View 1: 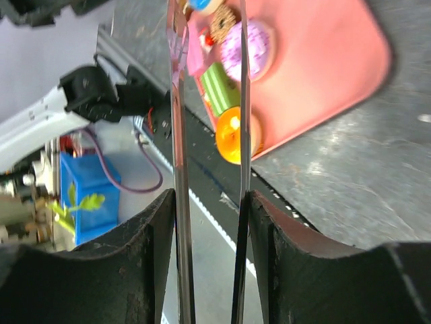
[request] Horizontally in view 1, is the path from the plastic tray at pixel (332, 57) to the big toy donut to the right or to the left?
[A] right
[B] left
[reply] [B] left
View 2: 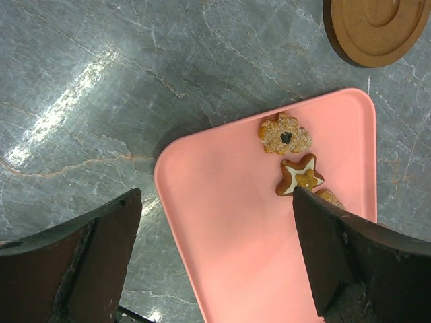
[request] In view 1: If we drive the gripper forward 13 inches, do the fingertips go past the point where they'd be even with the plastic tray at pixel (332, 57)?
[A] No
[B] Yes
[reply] [B] Yes
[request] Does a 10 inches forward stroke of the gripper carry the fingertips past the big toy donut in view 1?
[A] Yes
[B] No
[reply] [A] Yes
